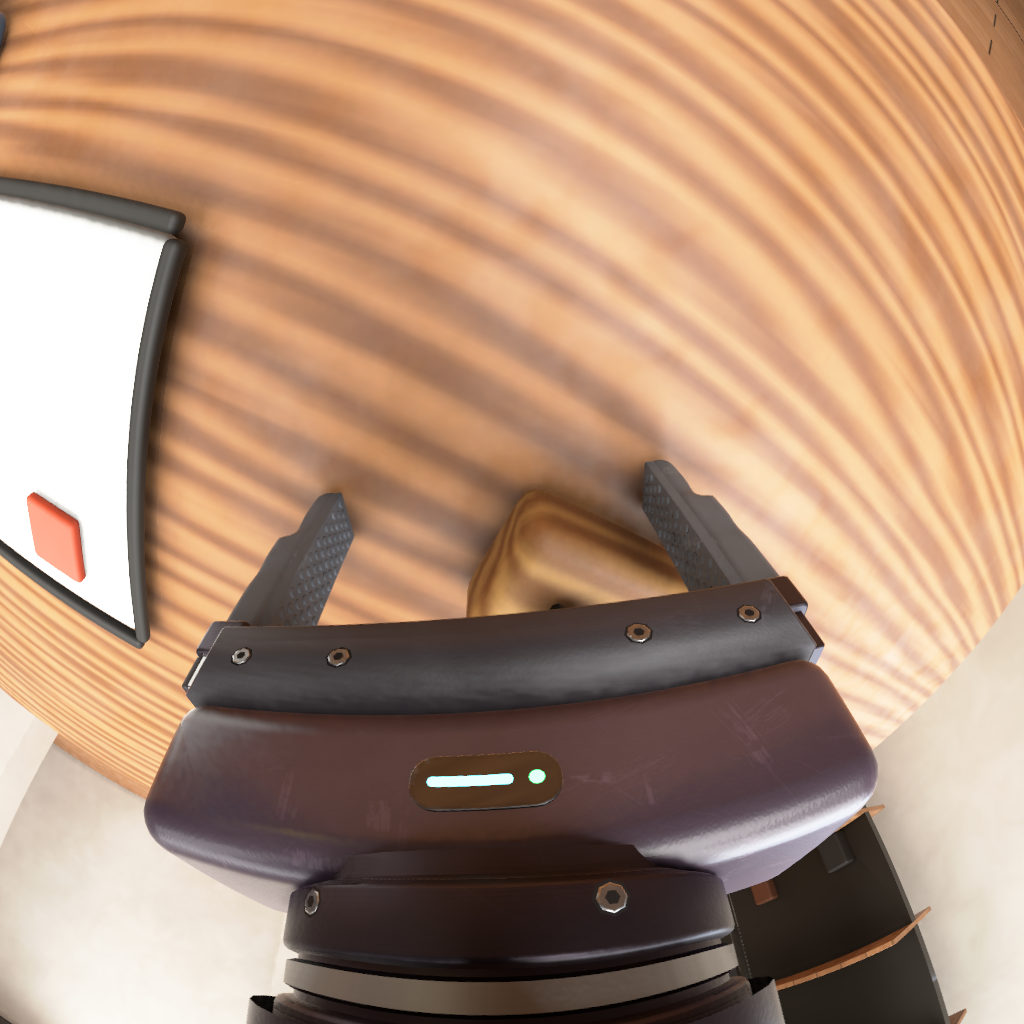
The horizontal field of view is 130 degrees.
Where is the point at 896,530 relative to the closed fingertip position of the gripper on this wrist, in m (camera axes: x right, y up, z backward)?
(0.216, -0.015, -0.020)

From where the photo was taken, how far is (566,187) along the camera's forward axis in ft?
0.369

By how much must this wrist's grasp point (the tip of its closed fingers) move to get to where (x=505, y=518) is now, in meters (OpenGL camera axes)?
(0.004, -0.007, -0.005)

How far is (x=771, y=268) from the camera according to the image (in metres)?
0.124

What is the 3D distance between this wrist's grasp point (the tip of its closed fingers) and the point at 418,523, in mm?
30

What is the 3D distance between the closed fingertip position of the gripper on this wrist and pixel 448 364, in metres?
0.051

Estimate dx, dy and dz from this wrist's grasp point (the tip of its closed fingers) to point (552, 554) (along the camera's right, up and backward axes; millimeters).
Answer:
(19, -17, 29)

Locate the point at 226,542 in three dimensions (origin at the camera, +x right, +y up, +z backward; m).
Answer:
(-0.123, -0.013, -0.168)

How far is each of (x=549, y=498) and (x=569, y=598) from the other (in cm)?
3.4

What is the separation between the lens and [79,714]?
0.252 meters

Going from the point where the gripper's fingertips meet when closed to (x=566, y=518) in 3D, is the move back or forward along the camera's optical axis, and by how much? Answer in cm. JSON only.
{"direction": "back", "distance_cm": 1.9}

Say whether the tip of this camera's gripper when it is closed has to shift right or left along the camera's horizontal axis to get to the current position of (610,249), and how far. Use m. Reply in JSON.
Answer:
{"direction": "right", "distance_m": 0.037}

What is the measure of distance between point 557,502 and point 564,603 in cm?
3.4

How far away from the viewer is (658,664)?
0.064 metres

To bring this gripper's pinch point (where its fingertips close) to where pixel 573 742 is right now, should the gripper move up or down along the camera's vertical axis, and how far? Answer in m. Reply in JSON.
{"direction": "down", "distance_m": 0.034}

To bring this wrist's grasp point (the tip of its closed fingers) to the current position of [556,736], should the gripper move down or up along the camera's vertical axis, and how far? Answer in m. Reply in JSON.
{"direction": "down", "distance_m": 0.034}

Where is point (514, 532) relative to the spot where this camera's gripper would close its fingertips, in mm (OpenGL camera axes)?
(7, -11, 19)

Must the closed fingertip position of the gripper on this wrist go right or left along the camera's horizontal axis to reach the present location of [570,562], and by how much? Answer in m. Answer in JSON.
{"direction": "right", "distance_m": 0.025}

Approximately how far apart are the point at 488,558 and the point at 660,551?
6.5 centimetres

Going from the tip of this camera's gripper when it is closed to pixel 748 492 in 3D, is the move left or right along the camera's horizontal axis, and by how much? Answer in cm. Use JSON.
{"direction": "right", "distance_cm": 10.3}
